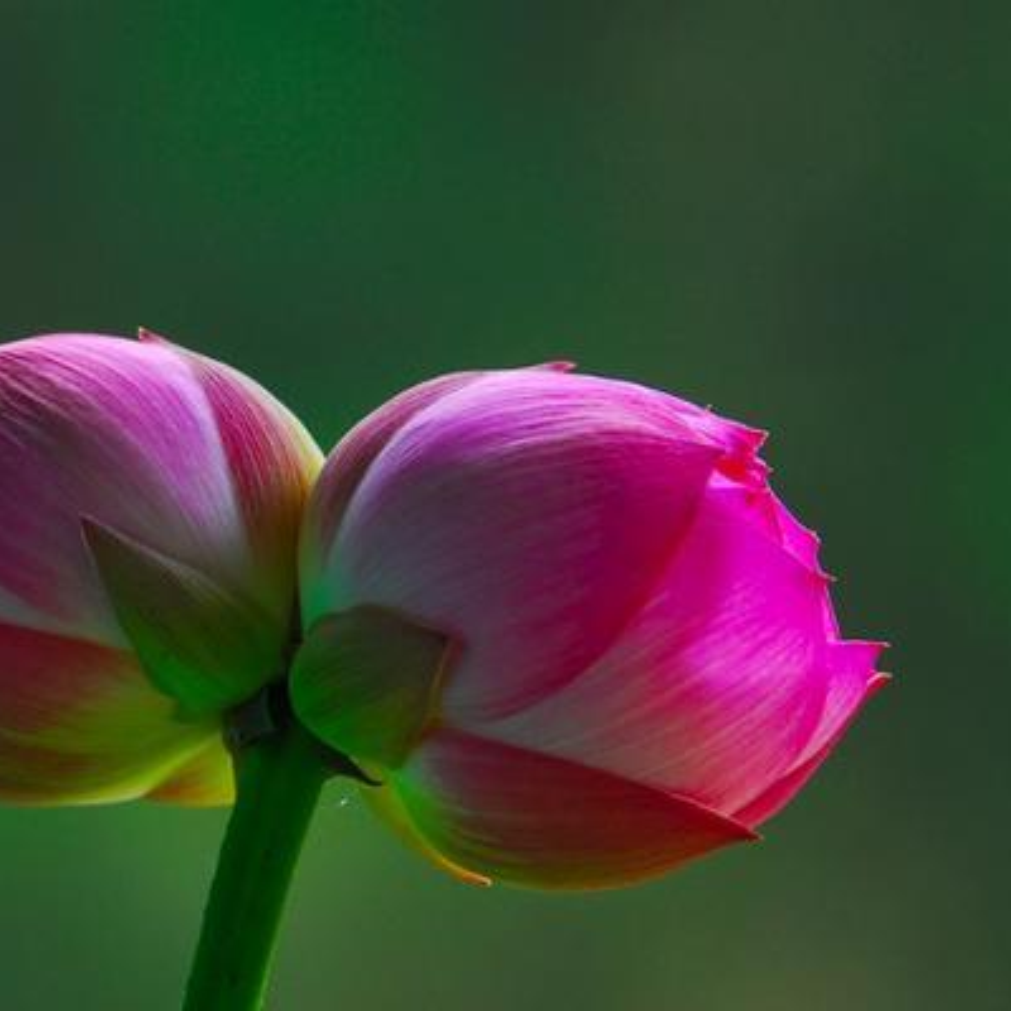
> How wide should I open the fingers to get around the pink lotus bud at (564, 630) in m? Roughly is fine.
0.08 metres
> Need the green sepal at (185, 625)'s length. Give it in m. Roughly is fine.
0.04 metres
> Say the depth of the veined petal at (21, 714). Give it in m. Roughly is fine.
0.48 metres
